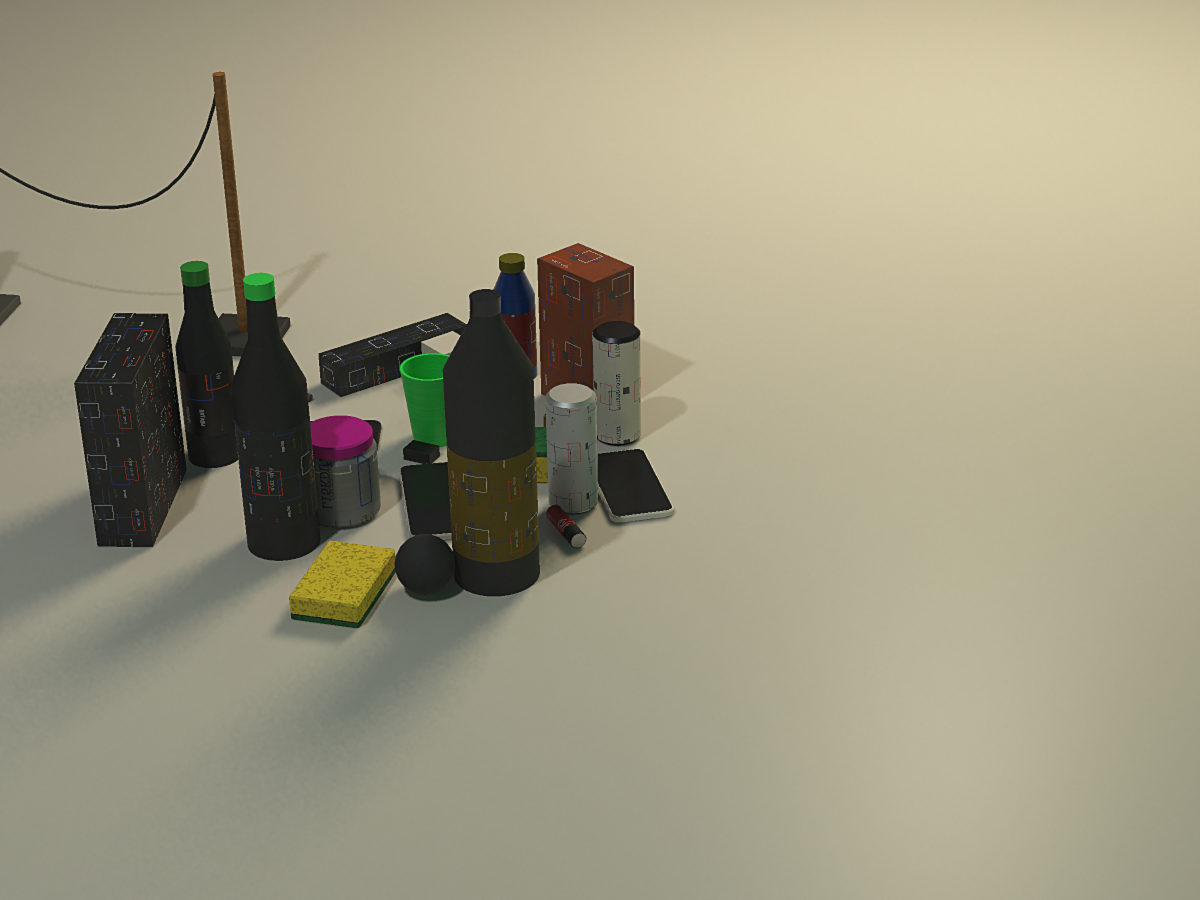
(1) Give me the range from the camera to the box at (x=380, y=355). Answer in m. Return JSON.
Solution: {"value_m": 2.63}
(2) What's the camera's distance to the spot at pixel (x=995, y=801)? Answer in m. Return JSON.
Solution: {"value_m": 1.93}
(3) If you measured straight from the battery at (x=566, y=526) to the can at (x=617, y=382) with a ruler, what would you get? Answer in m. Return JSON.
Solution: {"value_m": 0.22}
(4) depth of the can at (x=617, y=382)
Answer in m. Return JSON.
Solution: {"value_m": 2.46}
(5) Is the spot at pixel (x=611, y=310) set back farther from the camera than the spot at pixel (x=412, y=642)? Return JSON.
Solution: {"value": true}
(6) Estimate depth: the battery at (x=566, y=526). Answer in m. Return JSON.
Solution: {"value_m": 2.32}
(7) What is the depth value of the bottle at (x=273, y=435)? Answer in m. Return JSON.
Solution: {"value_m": 2.23}
